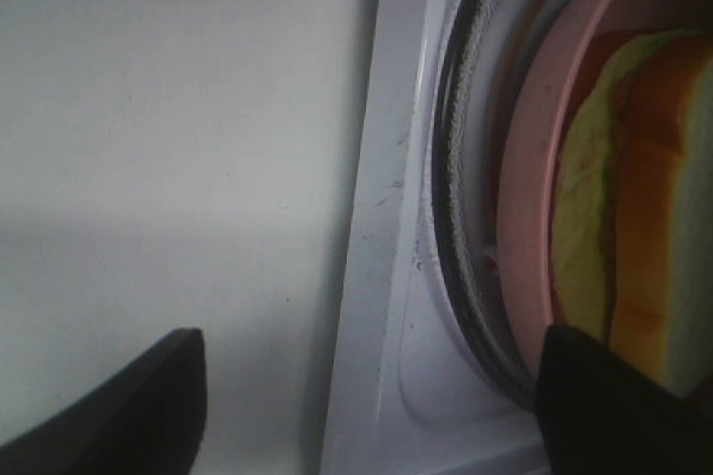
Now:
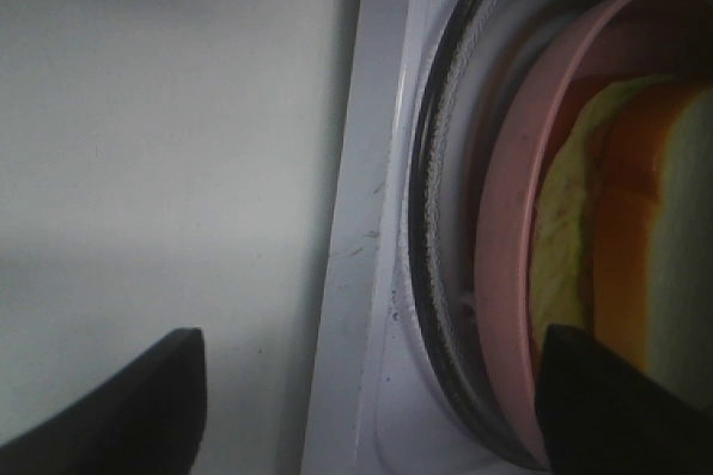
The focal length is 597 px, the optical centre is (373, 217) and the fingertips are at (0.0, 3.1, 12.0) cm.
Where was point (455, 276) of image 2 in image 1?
[477, 227]
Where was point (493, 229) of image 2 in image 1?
[516, 179]
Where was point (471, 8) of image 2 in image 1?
out of view
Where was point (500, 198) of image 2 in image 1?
[523, 148]
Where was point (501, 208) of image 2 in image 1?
[525, 158]
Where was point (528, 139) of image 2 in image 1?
[552, 89]
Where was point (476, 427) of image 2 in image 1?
[497, 376]
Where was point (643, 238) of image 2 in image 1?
[666, 190]
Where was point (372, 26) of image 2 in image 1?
out of view
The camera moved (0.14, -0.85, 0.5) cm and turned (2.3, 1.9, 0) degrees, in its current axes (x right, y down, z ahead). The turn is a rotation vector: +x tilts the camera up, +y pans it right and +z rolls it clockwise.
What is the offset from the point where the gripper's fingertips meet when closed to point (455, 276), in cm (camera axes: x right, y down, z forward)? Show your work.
Same point in image 1: (477, 227)
Lens distortion: small
With the camera's turn undone = (477, 227) rotated by (-2.3, -1.9, 0) degrees = (457, 251)
Shift in y = 251 - 276 = -25 px
Pixels from centre = 251 - 217 = 34 px
Depth = (focal length * move down - pixels from centre * move ahead) / shift = (597 * (-0.85) - 34 * 0.5) / (-25) = (-507.45 - 17) / (-25) = -524.45 / (-25) = 21.0 cm
Right of the camera = (x - centre x) * depth / focal length = (455 - 373) * 21.0 / 597 = 2.9 cm
Down from the camera = (y - centre y) * depth / focal length = (276 - 217) * 21.0 / 597 = 2.1 cm
From the fingertips = (right, down, depth) - fingertips = (2.9, 2.1, 21.0) - (0.0, 3.1, 12.0) = (2.9, -1.0, 9.0) cm
Would closing now pinch that exact spot? no
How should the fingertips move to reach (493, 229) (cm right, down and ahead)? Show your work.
Same point in image 1: (516, 179)
Lens distortion: small
With the camera's turn undone = (516, 179) rotated by (-2.3, -1.9, 0) degrees = (495, 203)
Shift in y = 203 - 229 = -26 px
Pixels from centre = 203 - 217 = -14 px
Depth = (focal length * move down - pixels from centre * move ahead) / shift = (597 * (-0.85) - (-14) * 0.5) / (-26) = (-507.45 - (-7)) / (-26) = -500.45 / (-26) = 19.2 cm
Right of the camera = (x - centre x) * depth / focal length = (493 - 373) * 19.2 / 597 = 3.9 cm
Down from the camera = (y - centre y) * depth / focal length = (229 - 217) * 19.2 / 597 = 0.4 cm
From the fingertips = (right, down, depth) - fingertips = (3.9, 0.4, 19.2) - (0.0, 3.1, 12.0) = (3.9, -2.7, 7.2) cm
Would closing now pinch that exact spot? no
